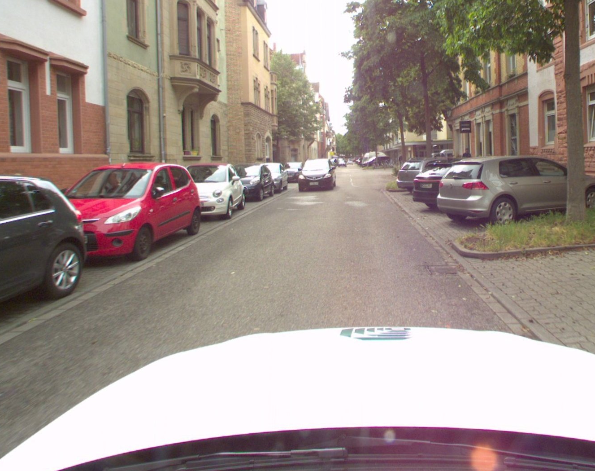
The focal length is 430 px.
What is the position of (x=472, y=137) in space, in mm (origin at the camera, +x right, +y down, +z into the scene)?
(11591, -6254, 26674)

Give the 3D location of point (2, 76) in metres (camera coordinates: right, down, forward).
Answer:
(-5.61, -3.11, 9.11)

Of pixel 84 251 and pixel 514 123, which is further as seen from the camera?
pixel 514 123

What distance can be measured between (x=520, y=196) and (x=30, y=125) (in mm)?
10598

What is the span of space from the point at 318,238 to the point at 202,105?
12.7 metres

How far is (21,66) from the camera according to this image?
9977 mm

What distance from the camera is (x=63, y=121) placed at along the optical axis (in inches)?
457

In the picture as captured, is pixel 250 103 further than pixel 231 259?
Yes

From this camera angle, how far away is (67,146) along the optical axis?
38.2 feet

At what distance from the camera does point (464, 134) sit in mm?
28972

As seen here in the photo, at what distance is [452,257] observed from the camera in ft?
21.8

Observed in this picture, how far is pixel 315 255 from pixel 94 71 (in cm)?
879

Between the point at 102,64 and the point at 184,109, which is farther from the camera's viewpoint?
the point at 184,109

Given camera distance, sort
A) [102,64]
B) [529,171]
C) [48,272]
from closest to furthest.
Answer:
[48,272]
[529,171]
[102,64]

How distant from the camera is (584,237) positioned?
6345mm

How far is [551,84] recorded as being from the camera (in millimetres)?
15360

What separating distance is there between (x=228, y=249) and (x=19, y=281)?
3.46m

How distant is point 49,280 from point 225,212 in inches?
262

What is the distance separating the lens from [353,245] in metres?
7.87

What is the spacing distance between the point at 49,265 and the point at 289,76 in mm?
47021

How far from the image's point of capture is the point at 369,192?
19.0 m

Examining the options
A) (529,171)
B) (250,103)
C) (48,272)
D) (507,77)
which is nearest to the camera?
(48,272)

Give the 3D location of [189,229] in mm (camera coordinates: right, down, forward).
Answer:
(-2179, -186, 9725)
